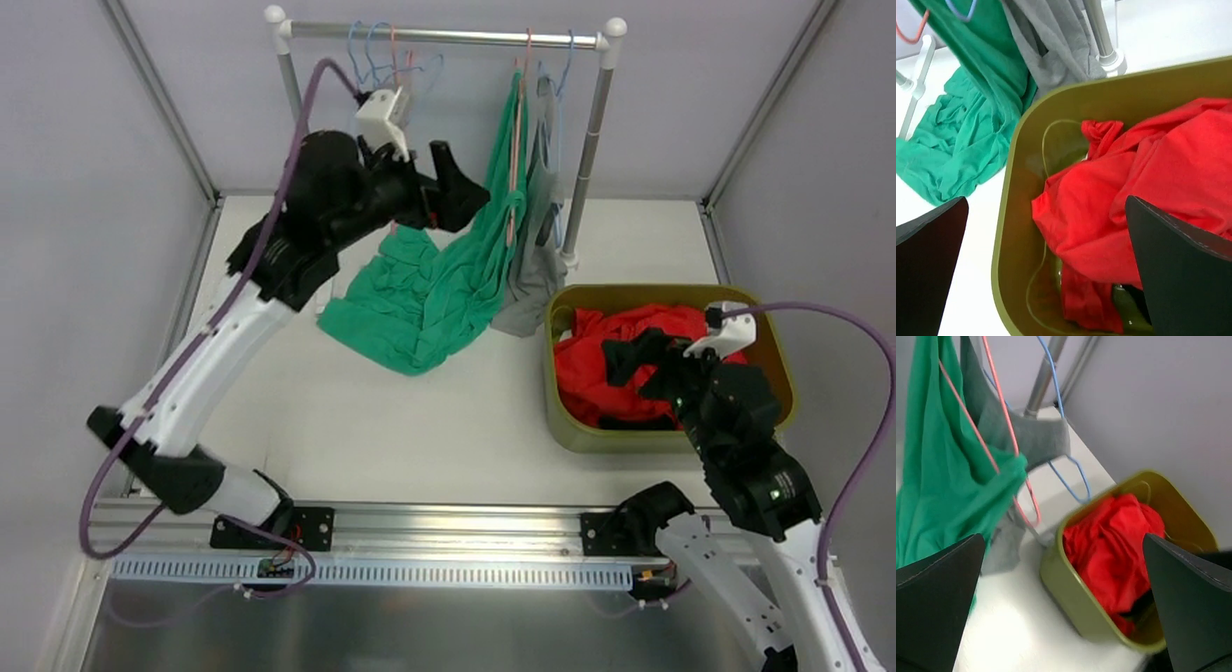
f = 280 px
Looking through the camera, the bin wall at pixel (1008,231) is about 0.277 meters away.
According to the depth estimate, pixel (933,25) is 0.304 meters from the camera.
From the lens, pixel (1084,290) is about 0.309 meters away.
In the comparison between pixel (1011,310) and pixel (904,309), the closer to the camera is pixel (904,309).
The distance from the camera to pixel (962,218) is 0.140 meters.
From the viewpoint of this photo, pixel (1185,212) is 0.232 meters away.
